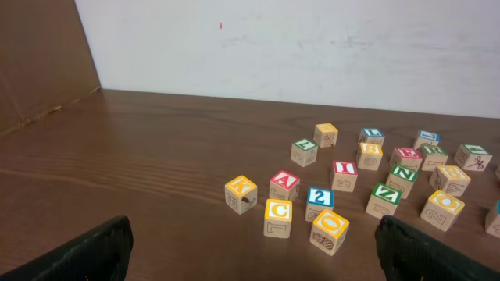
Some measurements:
**Question:** How far forward must the end effector still travel before its fingertips come level with the green-faced cube located at 305,147? Give it in cm. Answer in a sentence.
**Answer:** The green-faced cube located at 305,147 is 27.7 centimeters ahead.

**Question:** Tell me the sideways distance I'd have to cover to line up with the green-faced cube located at 305,147. Give it in cm. Tell me briefly.
**Answer:** Approximately 8.2 centimeters right.

